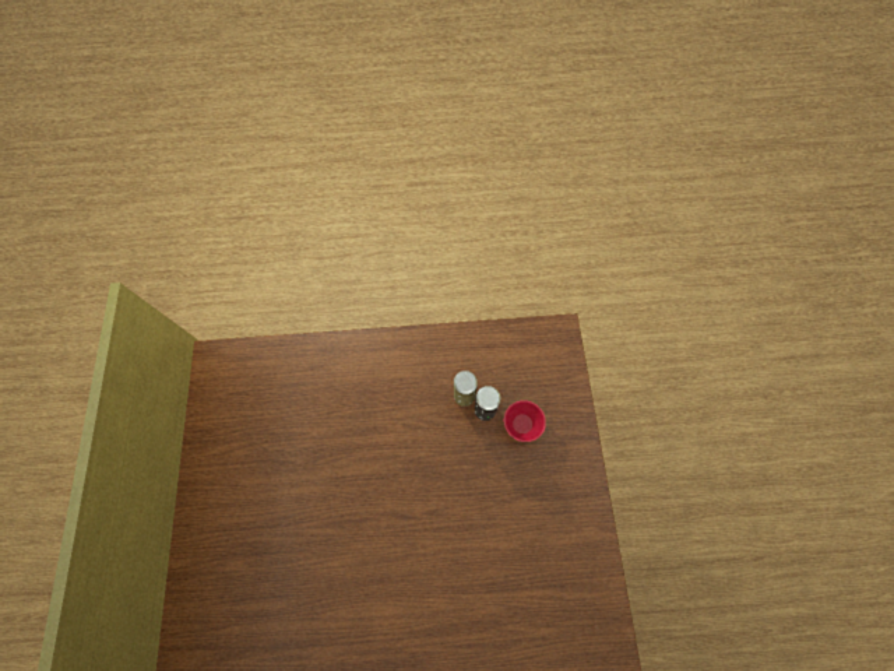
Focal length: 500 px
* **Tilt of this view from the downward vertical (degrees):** 21
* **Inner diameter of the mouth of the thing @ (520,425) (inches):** 4
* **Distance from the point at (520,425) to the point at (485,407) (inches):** 6
